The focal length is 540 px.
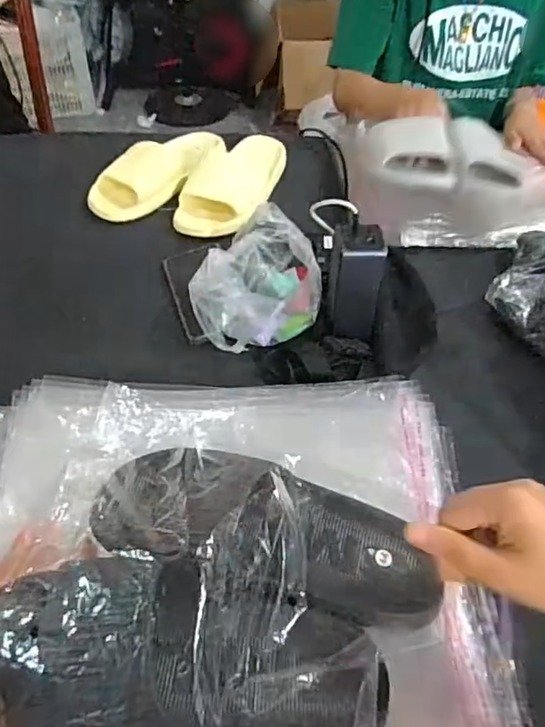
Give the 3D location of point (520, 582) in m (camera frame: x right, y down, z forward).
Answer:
(0.141, 0.124, 0.309)

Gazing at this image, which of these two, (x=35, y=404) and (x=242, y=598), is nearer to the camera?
(x=242, y=598)

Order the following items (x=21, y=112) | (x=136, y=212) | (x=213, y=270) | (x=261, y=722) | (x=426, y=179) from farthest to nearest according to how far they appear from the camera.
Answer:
(x=21, y=112) > (x=136, y=212) > (x=426, y=179) > (x=213, y=270) > (x=261, y=722)

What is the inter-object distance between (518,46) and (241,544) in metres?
1.085

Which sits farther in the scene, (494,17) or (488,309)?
(494,17)

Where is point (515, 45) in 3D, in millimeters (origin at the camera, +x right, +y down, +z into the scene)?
(458, -600, 1024)

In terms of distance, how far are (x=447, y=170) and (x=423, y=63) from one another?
405 millimetres

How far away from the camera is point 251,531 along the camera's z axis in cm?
38.5

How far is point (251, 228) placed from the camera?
660 millimetres

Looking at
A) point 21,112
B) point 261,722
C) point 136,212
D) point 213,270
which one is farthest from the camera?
point 21,112

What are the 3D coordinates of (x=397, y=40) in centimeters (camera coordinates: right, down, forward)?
(22.8, -58.9, 99.1)

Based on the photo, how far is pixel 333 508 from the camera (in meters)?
0.437

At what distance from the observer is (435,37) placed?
39.06 inches

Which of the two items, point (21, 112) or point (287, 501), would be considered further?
point (21, 112)

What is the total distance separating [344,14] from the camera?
1014 mm

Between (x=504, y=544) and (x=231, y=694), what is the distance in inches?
7.36

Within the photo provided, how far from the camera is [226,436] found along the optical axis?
1.629 ft

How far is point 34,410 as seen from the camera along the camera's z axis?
51.0 centimetres

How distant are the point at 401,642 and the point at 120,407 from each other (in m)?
0.293

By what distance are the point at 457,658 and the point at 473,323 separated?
15.31 inches

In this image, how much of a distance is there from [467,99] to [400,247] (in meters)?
0.524

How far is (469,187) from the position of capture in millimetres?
715

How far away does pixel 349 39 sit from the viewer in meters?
1.019
